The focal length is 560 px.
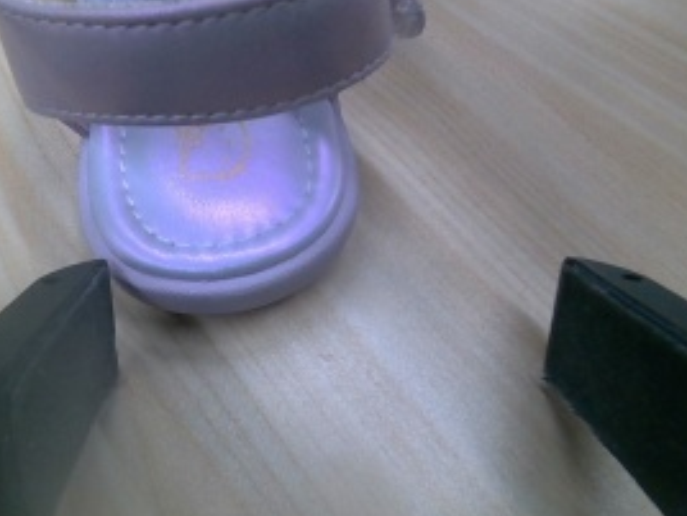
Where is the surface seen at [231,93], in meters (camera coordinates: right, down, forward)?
(-0.014, -0.021, 0.069)

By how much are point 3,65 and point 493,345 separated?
0.14 m

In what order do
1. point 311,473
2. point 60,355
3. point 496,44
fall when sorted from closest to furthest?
1. point 60,355
2. point 311,473
3. point 496,44

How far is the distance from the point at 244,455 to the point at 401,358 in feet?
0.11

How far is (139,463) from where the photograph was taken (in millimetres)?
93

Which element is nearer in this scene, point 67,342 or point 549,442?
point 67,342

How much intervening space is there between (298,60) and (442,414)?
0.07 m

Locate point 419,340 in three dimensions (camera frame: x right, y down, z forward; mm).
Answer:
(14, 16, 108)

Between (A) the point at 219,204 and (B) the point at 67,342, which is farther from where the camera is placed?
(A) the point at 219,204

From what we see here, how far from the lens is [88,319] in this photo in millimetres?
77

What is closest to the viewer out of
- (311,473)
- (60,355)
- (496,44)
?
(60,355)

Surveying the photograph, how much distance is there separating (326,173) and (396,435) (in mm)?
49

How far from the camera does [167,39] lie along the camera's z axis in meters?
0.06

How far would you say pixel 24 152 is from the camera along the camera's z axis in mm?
121

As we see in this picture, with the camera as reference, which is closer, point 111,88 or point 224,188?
point 111,88

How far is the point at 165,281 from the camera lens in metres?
0.10

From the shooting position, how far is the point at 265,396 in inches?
3.94

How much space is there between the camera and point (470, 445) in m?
0.10

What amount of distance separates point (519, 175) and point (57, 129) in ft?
0.35

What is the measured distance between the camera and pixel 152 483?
91mm

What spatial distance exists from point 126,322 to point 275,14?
0.221ft

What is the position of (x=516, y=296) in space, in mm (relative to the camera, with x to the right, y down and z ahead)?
(34, 8, 114)

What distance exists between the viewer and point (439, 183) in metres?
0.13
